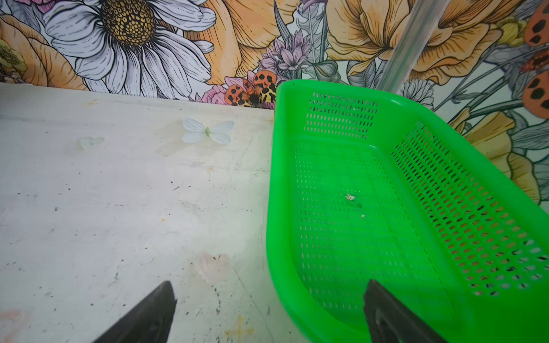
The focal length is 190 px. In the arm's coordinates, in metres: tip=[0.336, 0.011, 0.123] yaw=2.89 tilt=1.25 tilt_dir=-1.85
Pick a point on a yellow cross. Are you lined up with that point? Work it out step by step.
Yellow cross: pixel (243, 331)
Spot straight below the gripper: (253, 335)
Error right in the image ≈ -0.010 m
Error up in the image ≈ 0.003 m
Image right, in the arm's axes = (cos(yaw), sin(yaw)) = (cos(2.89), sin(2.89)) = (-0.969, 0.249)
Image up, in the arm's axes = (-sin(yaw), cos(yaw)) = (-0.249, -0.969)
Move = error right * image right + error up * image up = -0.010 * (-0.969, 0.249) + 0.003 * (-0.249, -0.969) = (0.009, -0.005) m
Target = tip + move = (0.336, 0.011) + (0.009, -0.005) = (0.345, 0.006) m
Length of the move = sqrt(0.009^2 + (-0.005)^2) = 0.010 m
Lined up (within 0.02 m)? 0.010 < 0.02, so yes
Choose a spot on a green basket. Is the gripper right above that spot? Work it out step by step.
Green basket: pixel (439, 230)
Spot straight below the gripper: (253, 335)
Error right in the image ≈ 0.240 m
Error up in the image ≈ 0.105 m
Image right, in the arm's axes = (cos(yaw), sin(yaw)) = (cos(2.89), sin(2.89)) = (-0.969, 0.249)
Image up, in the arm's axes = (-sin(yaw), cos(yaw)) = (-0.249, -0.969)
Move = error right * image right + error up * image up = 0.240 * (-0.969, 0.249) + 0.105 * (-0.249, -0.969) = (-0.259, -0.042) m
Target = tip + move = (0.336, 0.011) + (-0.259, -0.042) = (0.077, -0.031) m
Length of the move = sqrt((-0.259)^2 + (-0.042)^2) = 0.262 m
Lined up (within 0.02 m)? 0.262 >= 0.02, so no
